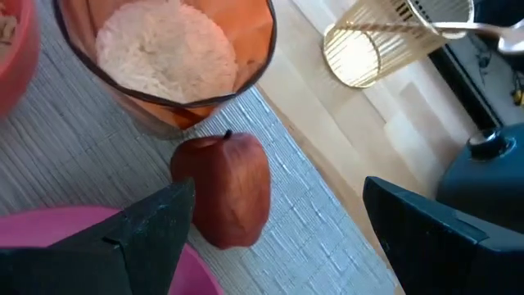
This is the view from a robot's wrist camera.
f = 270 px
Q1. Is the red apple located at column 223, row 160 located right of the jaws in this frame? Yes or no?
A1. no

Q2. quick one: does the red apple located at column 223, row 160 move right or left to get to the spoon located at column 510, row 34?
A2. right

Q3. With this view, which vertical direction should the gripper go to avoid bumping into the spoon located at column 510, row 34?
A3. down

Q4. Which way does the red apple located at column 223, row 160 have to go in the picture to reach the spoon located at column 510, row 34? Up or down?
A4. up

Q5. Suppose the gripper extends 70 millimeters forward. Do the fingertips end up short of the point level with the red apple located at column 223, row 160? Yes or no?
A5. no

